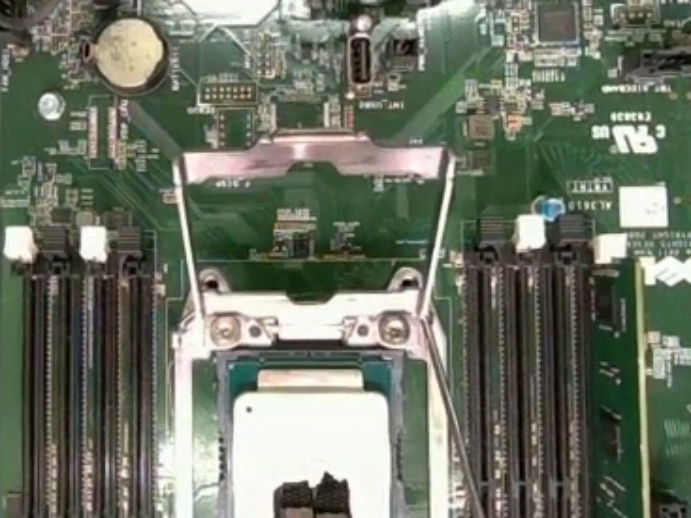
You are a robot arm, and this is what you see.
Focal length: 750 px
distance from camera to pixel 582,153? about 0.219 metres
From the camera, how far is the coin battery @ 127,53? about 0.202 metres
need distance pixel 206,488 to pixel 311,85 about 0.117 metres
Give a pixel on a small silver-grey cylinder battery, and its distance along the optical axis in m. no small silver-grey cylinder battery in view
